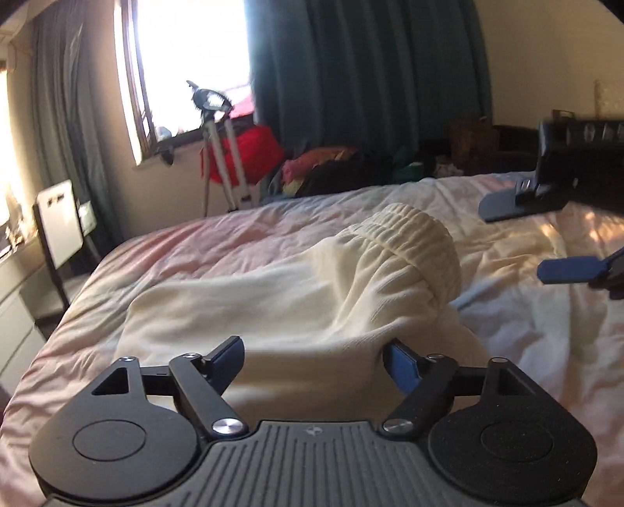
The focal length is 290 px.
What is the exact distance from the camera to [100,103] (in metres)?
1.213

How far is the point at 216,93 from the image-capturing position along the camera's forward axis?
40.56 inches

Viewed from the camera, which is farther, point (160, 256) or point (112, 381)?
point (160, 256)

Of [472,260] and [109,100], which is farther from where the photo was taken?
[109,100]

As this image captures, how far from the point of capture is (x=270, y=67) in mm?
1252

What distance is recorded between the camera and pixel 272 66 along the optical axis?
1252 millimetres

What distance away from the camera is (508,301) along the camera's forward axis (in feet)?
0.934

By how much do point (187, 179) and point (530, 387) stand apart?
1773 mm

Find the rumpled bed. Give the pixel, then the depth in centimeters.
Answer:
(519, 332), 23.9 centimeters

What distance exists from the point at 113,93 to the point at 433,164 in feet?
6.279

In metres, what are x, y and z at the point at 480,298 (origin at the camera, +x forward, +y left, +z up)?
(0.298, -0.191, -0.031)

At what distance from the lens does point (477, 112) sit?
1.513 m

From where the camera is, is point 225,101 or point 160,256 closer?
point 160,256

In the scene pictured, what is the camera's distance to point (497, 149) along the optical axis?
4.399ft

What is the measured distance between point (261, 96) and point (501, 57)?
1555 millimetres

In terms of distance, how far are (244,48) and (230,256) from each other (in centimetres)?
154.7

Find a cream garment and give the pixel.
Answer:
(296, 296)

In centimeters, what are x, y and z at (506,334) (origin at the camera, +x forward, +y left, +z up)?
(24.0, -18.9, -6.3)

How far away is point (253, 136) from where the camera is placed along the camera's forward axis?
3.876 feet
